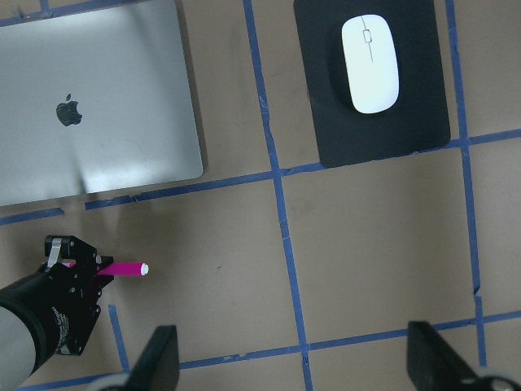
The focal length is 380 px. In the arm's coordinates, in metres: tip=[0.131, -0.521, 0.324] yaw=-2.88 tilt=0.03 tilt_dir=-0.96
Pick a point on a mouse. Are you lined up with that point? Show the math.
Mouse: pixel (369, 53)
Going straight down, the gripper lands at: (276, 222)
Offset right in the image ≈ 0.109 m
Offset up in the image ≈ 0.199 m
Image right, in the arm's axes = (cos(yaw), sin(yaw)) = (cos(-2.88), sin(-2.88)) = (-0.966, -0.259)
Image up, in the arm's axes = (-sin(yaw), cos(yaw)) = (0.259, -0.966)
Move = offset right × image right + offset up × image up = 0.109 × (-0.966, -0.259) + 0.199 × (0.259, -0.966) = (-0.054, -0.220) m
Goal = tip + move = (0.131, -0.521) + (-0.054, -0.220) = (0.077, -0.741) m
Length of the move = √((-0.054)² + (-0.220)²) = 0.227 m
Lined up (within 0.02 m)? 0.227 ≥ 0.02, so no
